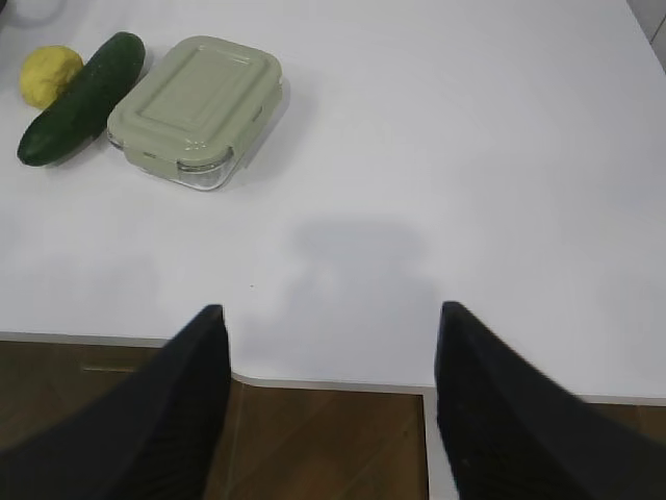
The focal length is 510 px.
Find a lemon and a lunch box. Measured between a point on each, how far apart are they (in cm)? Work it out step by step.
Lemon: pixel (48, 76), depth ~ 45.1 cm
Lunch box: pixel (196, 109), depth ~ 39.9 cm
Difference in the image plane ~ 14.9 cm
Depth difference = 45.1 - 39.9 = 5.2 cm
Total distance = sqrt(difference in the image plane**2 + depth difference**2) = sqrt(14.9**2 + 5.2**2) = 15.8 cm
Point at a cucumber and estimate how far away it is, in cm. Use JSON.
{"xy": [82, 99], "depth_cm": 43.6}
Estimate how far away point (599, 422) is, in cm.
7.4
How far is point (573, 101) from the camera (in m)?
0.509
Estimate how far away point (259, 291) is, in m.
0.376
